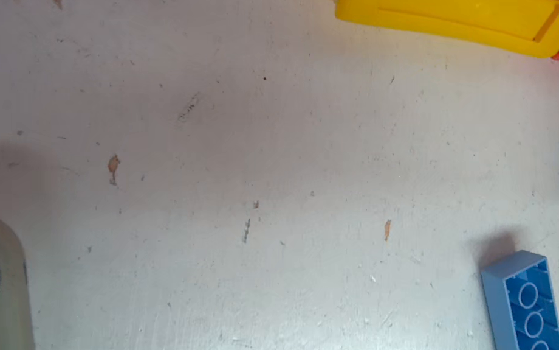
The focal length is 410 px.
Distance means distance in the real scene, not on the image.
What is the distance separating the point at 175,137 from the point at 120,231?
0.040 m

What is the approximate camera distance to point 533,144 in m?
0.217

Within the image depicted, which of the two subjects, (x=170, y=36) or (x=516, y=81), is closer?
(x=170, y=36)

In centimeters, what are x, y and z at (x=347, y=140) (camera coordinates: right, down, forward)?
(3.5, -1.6, 19.9)

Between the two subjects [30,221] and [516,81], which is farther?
[516,81]

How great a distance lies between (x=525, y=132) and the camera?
0.710ft

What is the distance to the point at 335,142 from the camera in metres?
0.198

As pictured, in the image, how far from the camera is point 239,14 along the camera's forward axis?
0.189m

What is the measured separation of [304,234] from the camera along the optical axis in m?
0.197

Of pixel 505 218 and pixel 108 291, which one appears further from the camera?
pixel 505 218

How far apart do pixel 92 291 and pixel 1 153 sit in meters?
0.057

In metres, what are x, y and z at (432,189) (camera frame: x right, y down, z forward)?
(0.082, 0.007, 0.207)

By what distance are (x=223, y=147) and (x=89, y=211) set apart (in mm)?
54

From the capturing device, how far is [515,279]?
0.201m

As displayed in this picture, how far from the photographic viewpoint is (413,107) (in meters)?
0.204

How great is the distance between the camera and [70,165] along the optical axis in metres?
0.182

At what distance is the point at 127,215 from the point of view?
0.186 metres

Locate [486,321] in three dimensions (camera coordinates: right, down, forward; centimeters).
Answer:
(11.9, 7.9, 21.6)

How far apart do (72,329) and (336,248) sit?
10.7 centimetres

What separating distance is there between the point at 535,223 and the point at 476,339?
0.074 metres

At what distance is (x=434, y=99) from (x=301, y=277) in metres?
0.109
